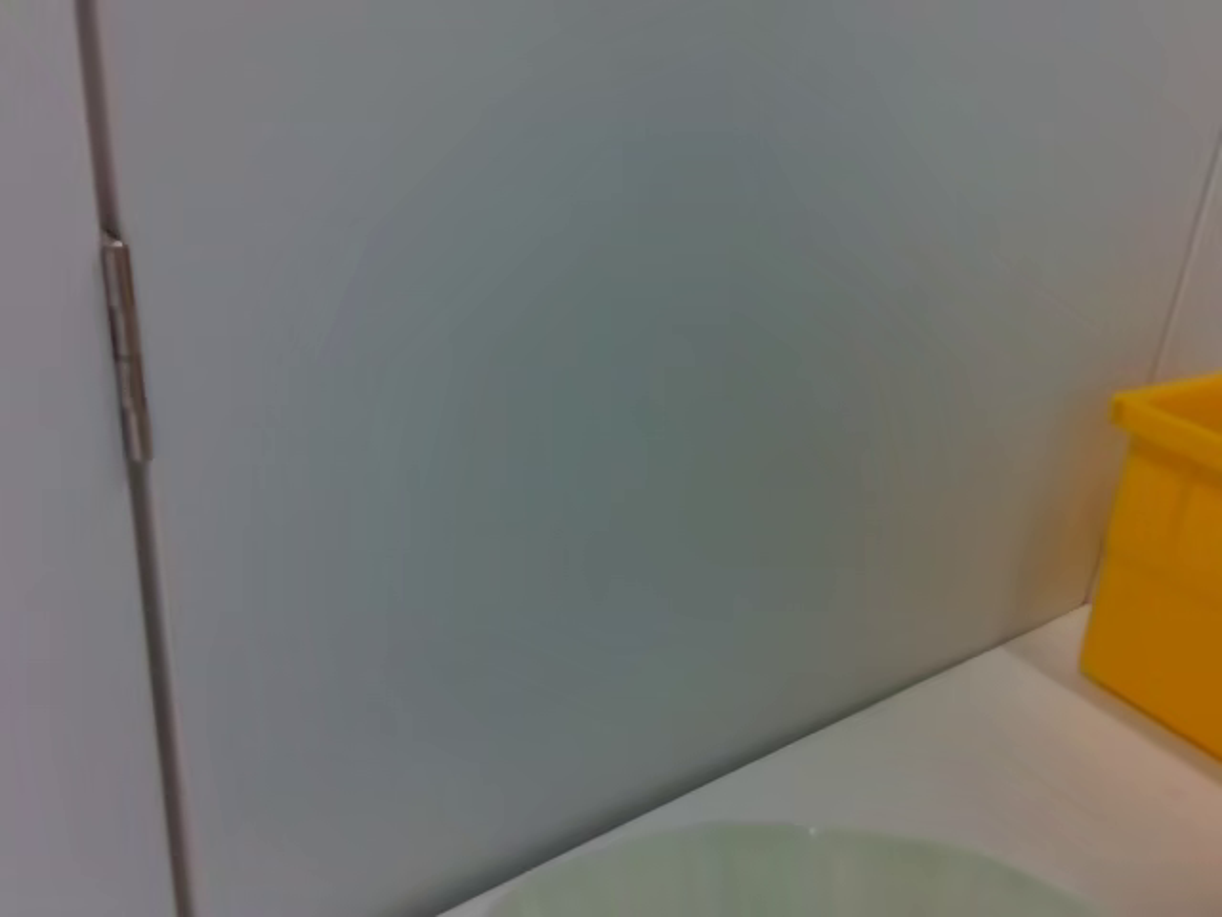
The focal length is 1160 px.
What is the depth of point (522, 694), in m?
0.334
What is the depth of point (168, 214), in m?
0.228
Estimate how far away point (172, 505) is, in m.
0.252
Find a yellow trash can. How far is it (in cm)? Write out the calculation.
Pixel: (1152, 648)
Edges: (1151, 388), (1151, 713)
Span in pixels = 713 - 388 = 325 px
True span: about 12.5 cm
Depth = focal length * true span / span in pixels = 1160 * 12.5 / 325 = 44.6 cm
